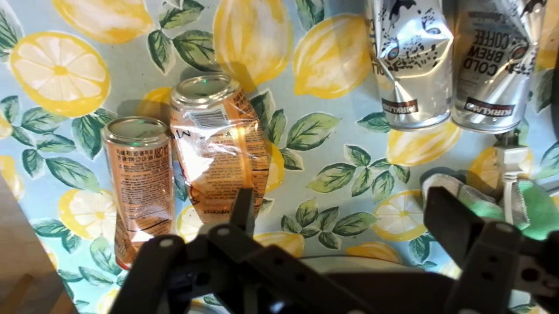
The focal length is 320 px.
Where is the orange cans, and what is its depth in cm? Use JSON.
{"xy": [214, 157], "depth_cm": 29.0}
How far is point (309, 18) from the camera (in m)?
0.27
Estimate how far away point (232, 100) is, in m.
0.26
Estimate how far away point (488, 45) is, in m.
0.25
